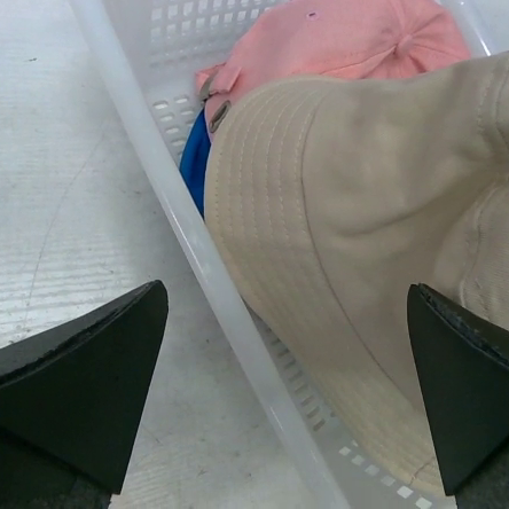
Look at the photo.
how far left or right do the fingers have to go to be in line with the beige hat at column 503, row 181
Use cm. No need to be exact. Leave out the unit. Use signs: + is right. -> 6
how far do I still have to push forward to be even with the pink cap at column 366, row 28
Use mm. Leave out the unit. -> 175
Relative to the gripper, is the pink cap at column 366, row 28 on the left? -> No
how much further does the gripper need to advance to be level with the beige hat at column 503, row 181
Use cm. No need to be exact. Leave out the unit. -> 2
